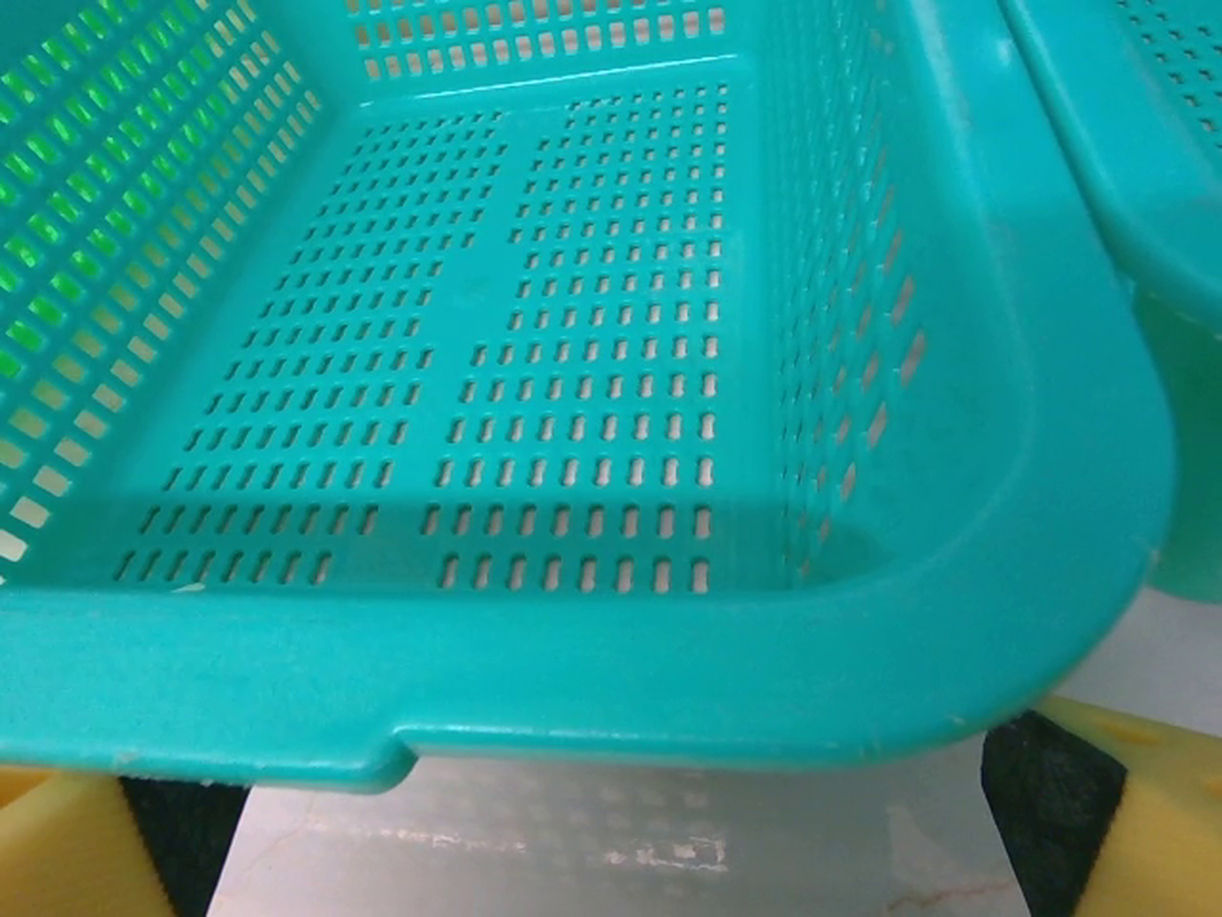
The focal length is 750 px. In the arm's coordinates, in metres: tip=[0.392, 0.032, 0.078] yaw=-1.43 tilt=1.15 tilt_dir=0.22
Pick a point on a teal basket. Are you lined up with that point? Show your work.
Teal basket: at (652, 381)
Going straight down, the gripper lands at: (618, 726)
Error right in the image ≈ 0.000 m
Error up in the image ≈ 0.118 m
Image right, in the arm's axes = (cos(yaw), sin(yaw)) = (cos(-1.43), sin(-1.43)) = (0.140, -0.990)
Image up, in the arm's axes = (-sin(yaw), cos(yaw)) = (0.990, 0.140)
Move = error right · image right + error up · image up = 0.000 · (0.140, -0.990) + 0.118 · (0.990, 0.140) = (0.117, 0.017) m
Goal = tip + move = (0.392, 0.032) + (0.117, 0.017) = (0.509, 0.049) m
Distance to move = √(0.117² + 0.017²) = 0.118 m
Lined up (within 0.02 m)? 0.118 ≥ 0.02, so no
